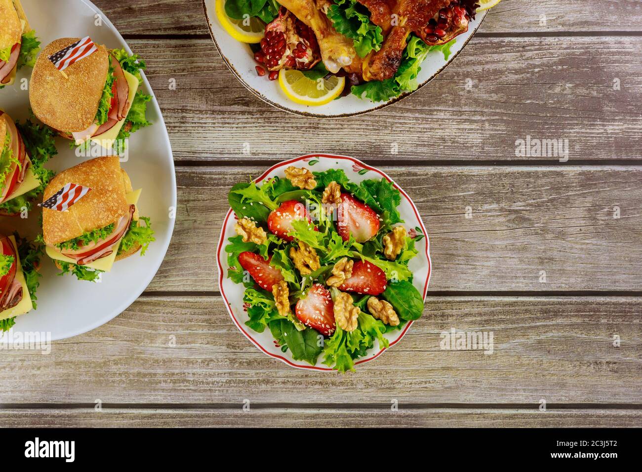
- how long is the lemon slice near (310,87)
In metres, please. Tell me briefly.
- The overall length of the lemon slice near (310,87) works out to 0.058 meters.
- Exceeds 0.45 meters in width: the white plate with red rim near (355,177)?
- No
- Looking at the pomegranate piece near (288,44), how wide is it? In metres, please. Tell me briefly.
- The true width of the pomegranate piece near (288,44) is 0.052 meters.
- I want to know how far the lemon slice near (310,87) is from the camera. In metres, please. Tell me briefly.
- Measured from the camera, the lemon slice near (310,87) is 0.549 meters away.
